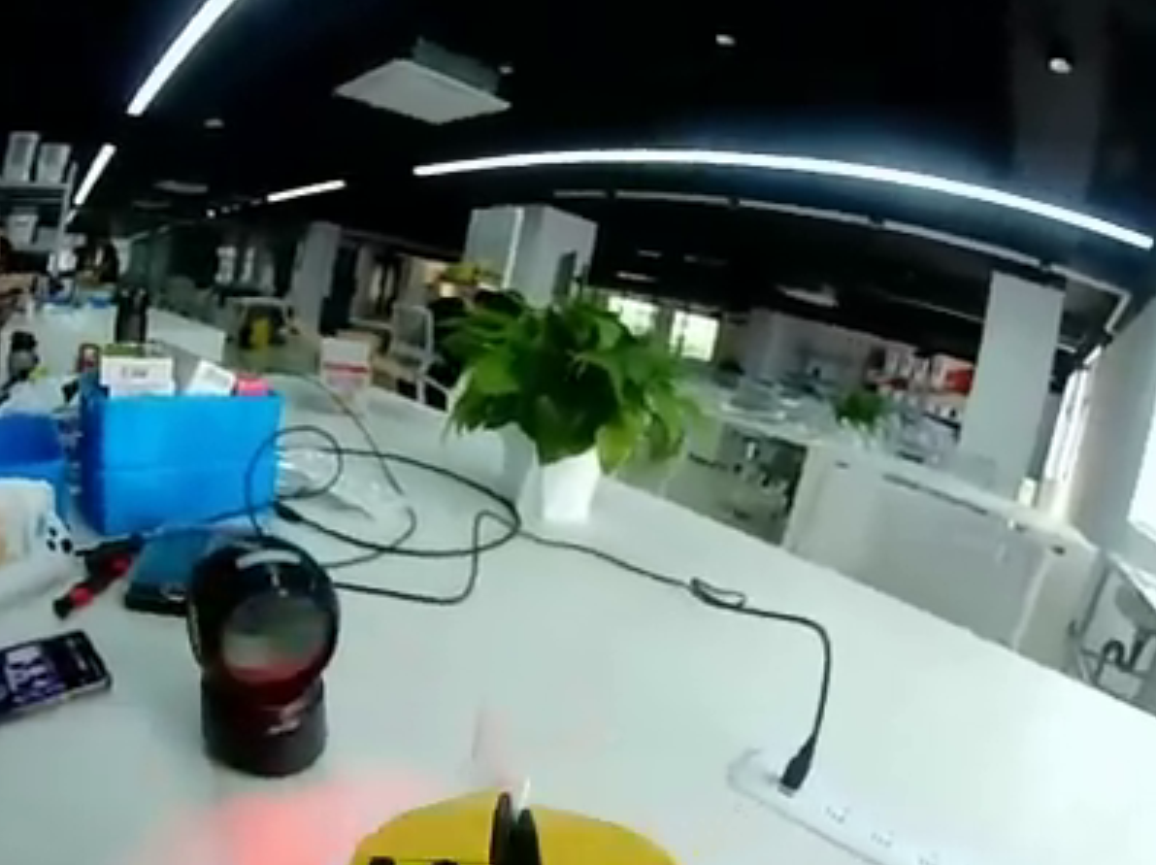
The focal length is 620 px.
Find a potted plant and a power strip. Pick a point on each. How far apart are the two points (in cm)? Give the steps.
Potted plant: pixel (580, 394), depth ≈ 76.4 cm
Power strip: pixel (834, 816), depth ≈ 36.6 cm
Gap across the image ≈ 39.4 cm
Depth gap = 76.4 − 36.6 = 39.8 cm
Distance = √(gap across the image² + depth gap²) = √(39.4² + 39.8²) = 56.0 cm
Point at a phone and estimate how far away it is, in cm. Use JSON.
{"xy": [62, 656], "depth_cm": 33.4}
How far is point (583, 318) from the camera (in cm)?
77.9
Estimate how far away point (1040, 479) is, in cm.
406.6
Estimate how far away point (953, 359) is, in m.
4.358
